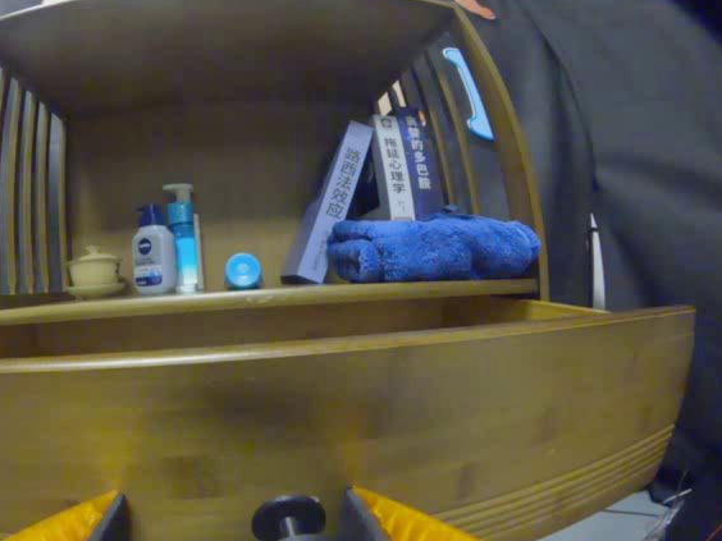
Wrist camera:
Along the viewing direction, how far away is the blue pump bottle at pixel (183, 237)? 21.3 inches
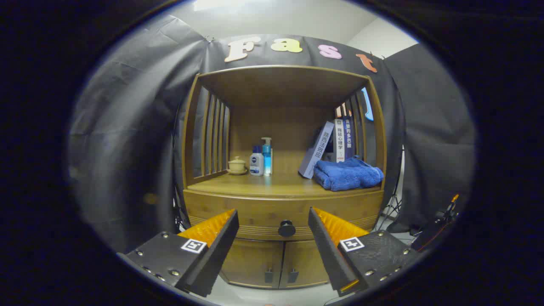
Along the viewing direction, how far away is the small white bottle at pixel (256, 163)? 22.4 inches
